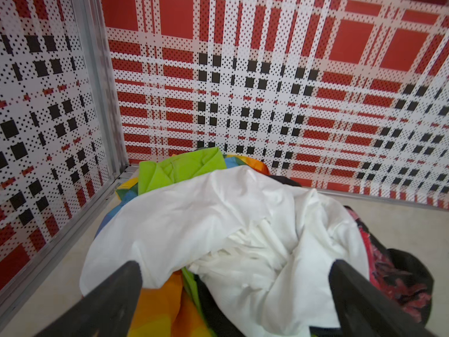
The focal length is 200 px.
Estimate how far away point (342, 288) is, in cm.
8.4
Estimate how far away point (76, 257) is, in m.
0.315
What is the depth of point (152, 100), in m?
0.487
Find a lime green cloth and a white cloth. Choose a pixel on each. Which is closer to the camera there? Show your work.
Lime green cloth: at (190, 164), depth ≈ 42.3 cm
White cloth: at (261, 235), depth ≈ 26.1 cm
Compare the depths: 26.1 < 42.3
Closer to the camera: white cloth
